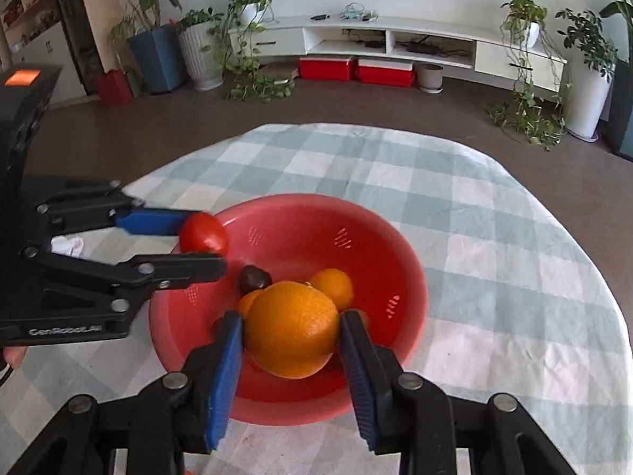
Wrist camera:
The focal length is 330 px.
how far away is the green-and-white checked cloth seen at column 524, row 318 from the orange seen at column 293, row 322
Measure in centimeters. 23.9
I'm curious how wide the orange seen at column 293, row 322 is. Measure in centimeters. 3.4
